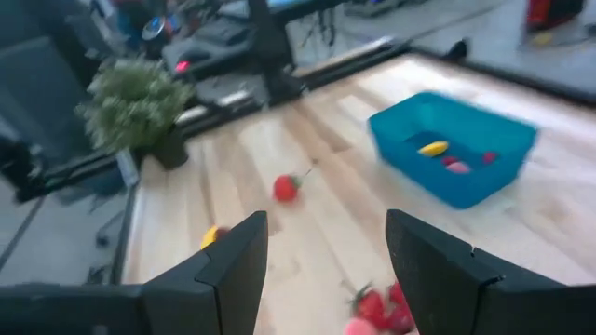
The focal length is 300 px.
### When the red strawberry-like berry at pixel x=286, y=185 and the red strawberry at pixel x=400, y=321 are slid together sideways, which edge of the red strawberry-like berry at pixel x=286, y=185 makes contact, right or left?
right

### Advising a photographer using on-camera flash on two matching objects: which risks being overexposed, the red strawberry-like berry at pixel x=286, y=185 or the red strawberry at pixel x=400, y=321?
the red strawberry

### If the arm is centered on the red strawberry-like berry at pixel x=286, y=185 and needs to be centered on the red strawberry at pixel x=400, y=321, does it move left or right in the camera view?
right

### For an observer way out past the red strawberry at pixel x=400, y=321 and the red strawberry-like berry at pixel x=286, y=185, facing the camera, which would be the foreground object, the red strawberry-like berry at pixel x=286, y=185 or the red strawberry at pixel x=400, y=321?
the red strawberry-like berry

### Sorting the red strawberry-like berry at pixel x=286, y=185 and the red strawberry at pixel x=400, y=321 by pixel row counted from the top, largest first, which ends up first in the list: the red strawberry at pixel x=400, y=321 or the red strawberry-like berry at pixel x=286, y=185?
the red strawberry

